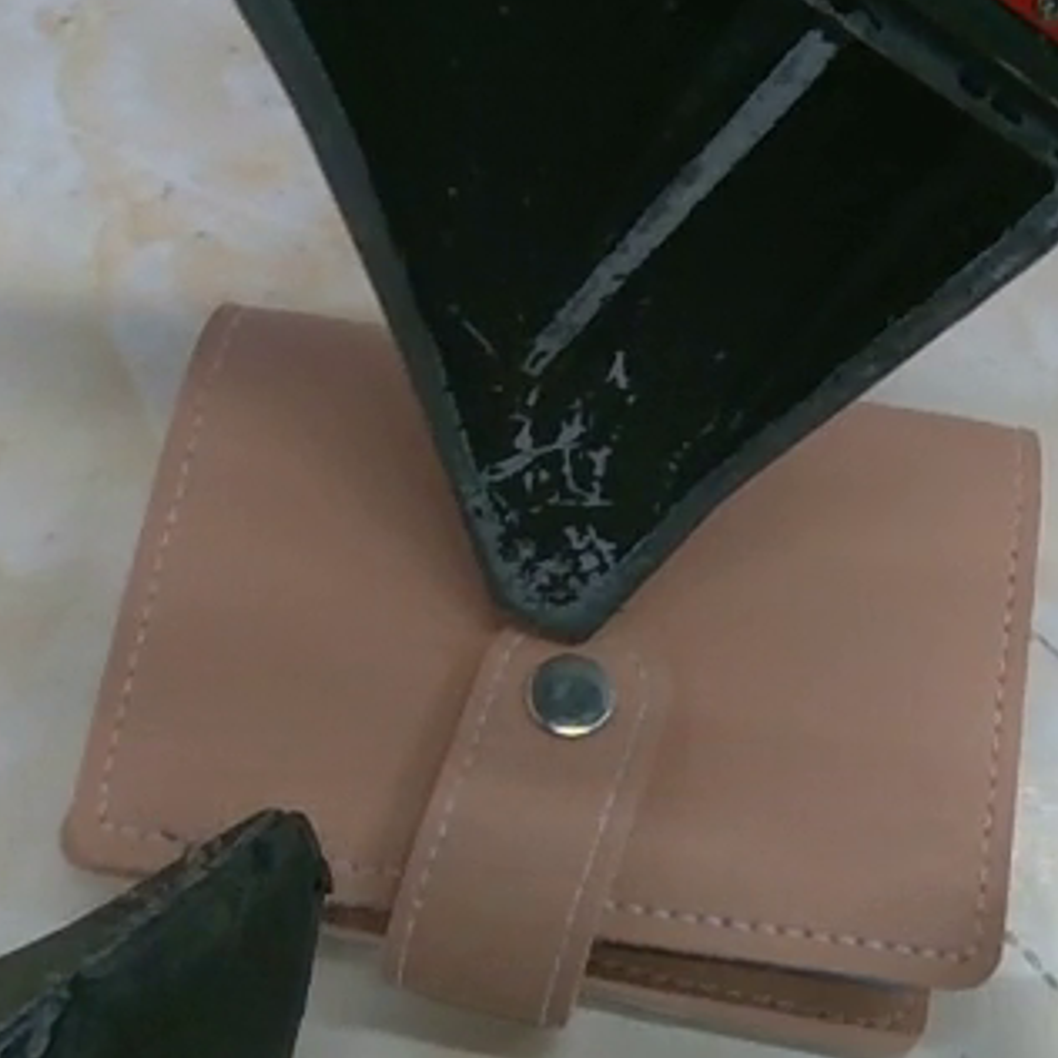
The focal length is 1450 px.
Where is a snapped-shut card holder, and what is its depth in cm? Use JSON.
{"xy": [674, 815], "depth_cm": 16.0}
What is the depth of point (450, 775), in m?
0.155
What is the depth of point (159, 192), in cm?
21.1
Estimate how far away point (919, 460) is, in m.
0.177
